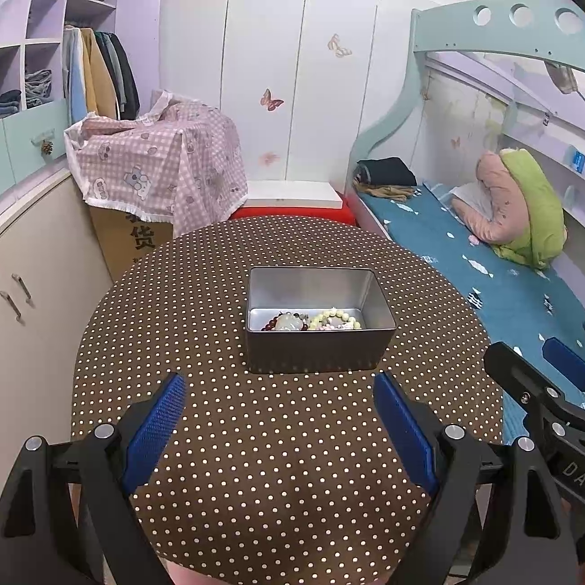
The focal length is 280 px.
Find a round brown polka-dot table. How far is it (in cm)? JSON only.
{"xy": [281, 450], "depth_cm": 22.7}
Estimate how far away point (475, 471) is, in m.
0.05
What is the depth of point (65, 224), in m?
0.73
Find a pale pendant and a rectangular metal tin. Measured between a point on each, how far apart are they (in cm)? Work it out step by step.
Pale pendant: pixel (287, 322), depth ≈ 31.8 cm
Rectangular metal tin: pixel (319, 356), depth ≈ 26.8 cm
Difference across the image ≈ 4.2 cm
Depth difference = 31.8 - 26.8 = 5.0 cm
Total distance = √(difference across the image² + depth difference²) = √(4.2² + 5.0²) = 6.5 cm
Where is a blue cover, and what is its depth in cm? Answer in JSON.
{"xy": [506, 279], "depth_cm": 95.8}
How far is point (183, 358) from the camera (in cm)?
29.4
